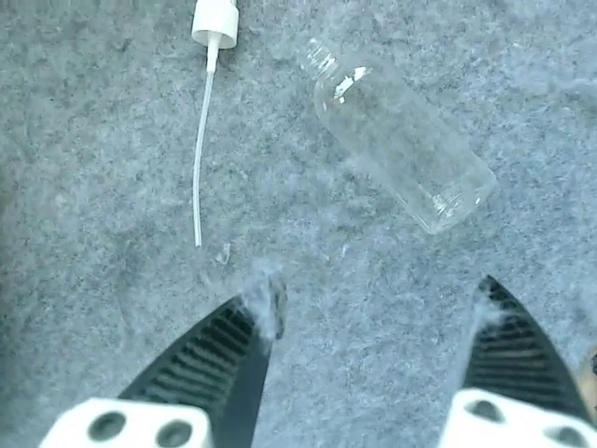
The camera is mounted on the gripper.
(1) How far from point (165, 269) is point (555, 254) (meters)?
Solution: Looks like 0.215 metres.
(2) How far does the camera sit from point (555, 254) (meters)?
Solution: The depth is 0.230 metres.
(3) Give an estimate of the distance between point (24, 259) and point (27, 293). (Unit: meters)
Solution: About 0.019 metres.
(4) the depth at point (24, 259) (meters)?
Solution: About 0.241 metres.
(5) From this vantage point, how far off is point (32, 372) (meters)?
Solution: 0.245 metres, roughly.
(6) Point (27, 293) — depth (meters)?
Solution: 0.242 metres or so.
